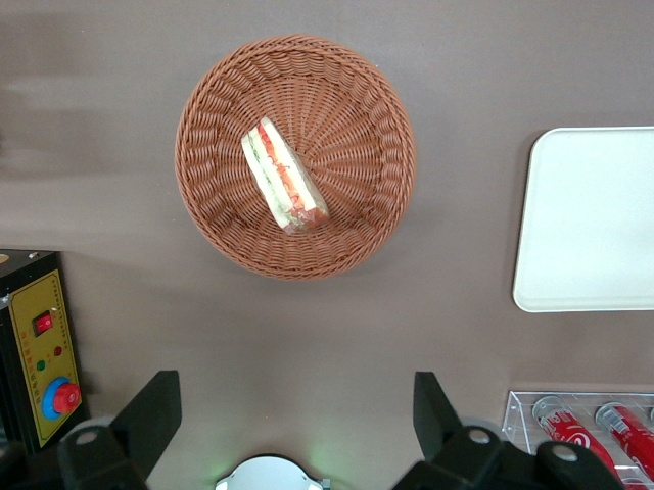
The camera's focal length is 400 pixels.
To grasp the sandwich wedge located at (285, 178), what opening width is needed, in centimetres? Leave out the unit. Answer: 5.5
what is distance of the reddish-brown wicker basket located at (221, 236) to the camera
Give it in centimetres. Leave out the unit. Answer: 51.7
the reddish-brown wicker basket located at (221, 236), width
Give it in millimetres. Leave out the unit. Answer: 289
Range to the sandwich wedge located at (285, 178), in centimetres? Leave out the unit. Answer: 44.2
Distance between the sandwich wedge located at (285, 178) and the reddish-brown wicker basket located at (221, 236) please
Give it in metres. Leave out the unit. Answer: 0.134
